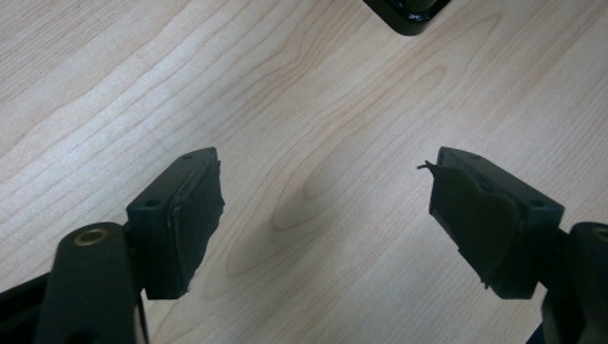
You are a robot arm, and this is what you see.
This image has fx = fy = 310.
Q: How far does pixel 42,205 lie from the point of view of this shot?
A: It's roughly 144mm from the lens.
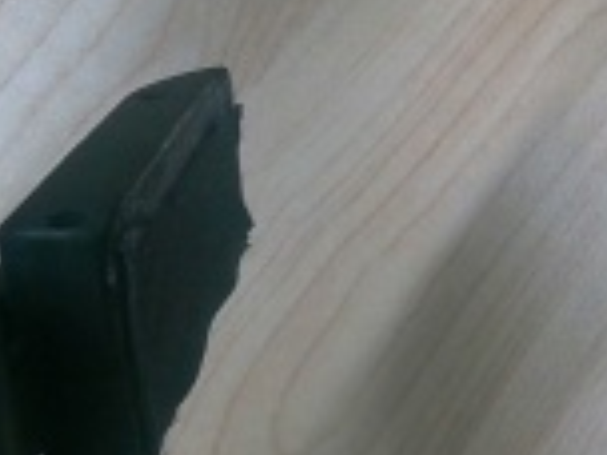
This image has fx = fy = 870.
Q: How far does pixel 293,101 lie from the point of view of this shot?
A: It's roughly 166mm from the lens.
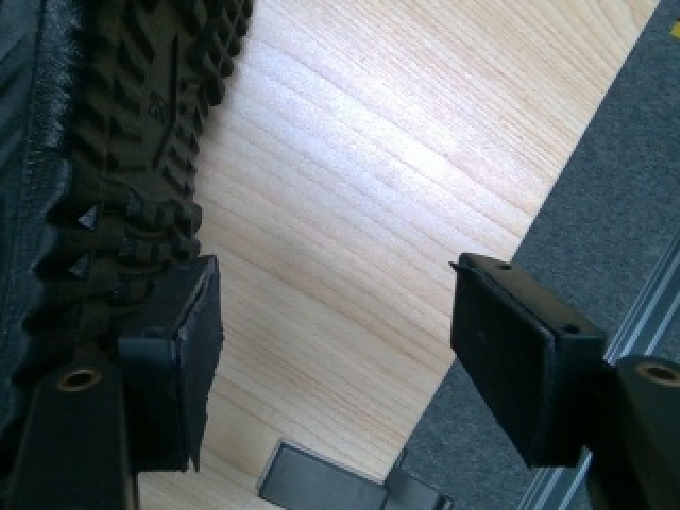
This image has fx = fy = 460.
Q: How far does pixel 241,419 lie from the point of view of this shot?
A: It's roughly 166mm from the lens.
